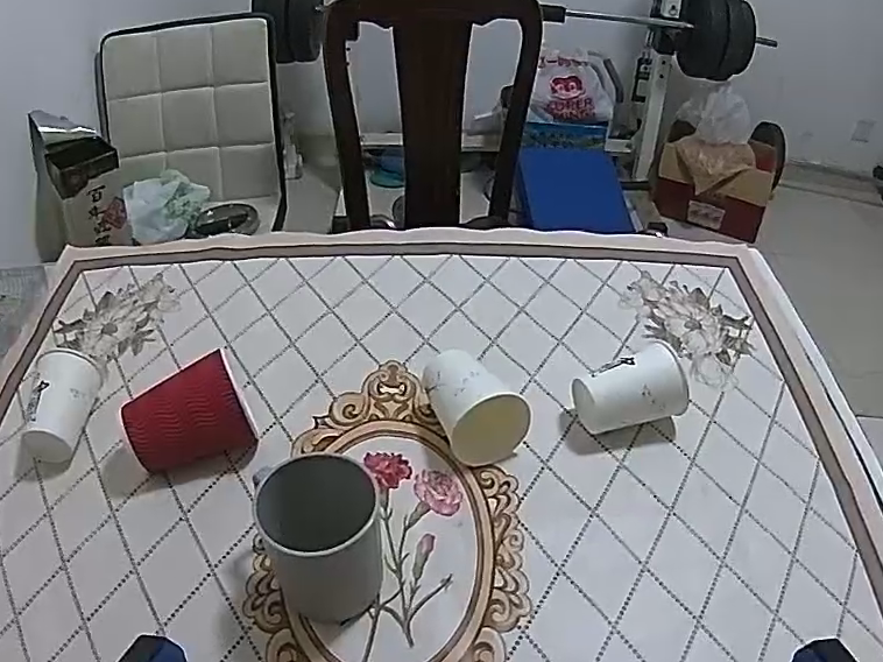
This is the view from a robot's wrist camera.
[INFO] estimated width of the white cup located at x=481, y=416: 6 cm
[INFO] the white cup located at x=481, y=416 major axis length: 10 cm
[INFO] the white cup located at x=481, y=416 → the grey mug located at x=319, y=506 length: 16 cm
